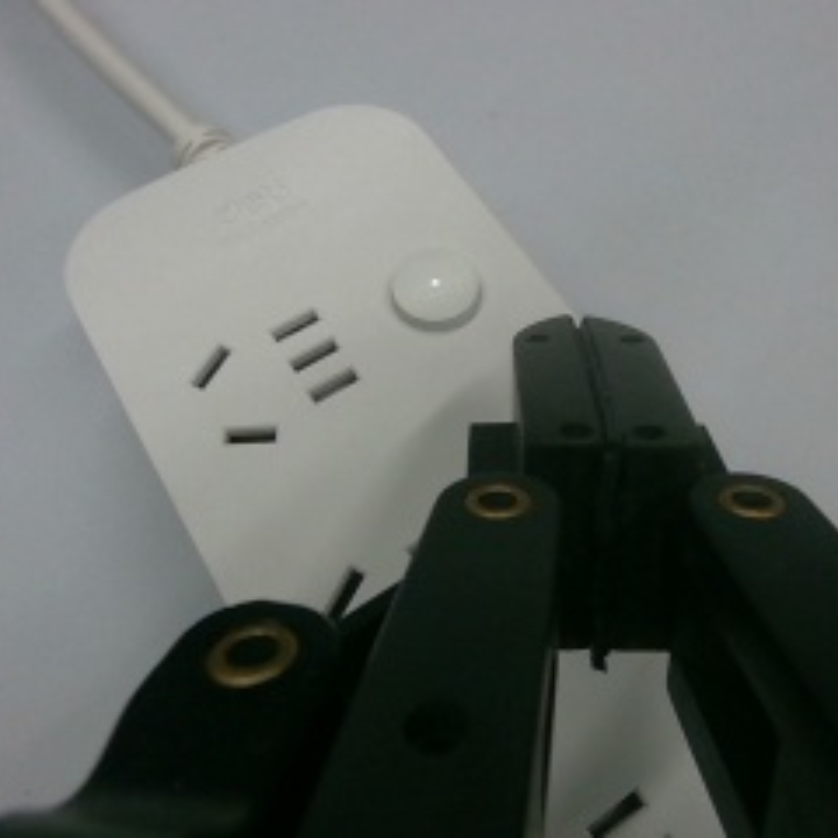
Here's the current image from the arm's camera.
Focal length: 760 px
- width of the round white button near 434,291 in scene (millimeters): 14
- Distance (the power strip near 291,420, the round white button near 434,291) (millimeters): 31
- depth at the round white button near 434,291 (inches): 4.9
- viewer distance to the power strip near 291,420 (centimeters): 11.5
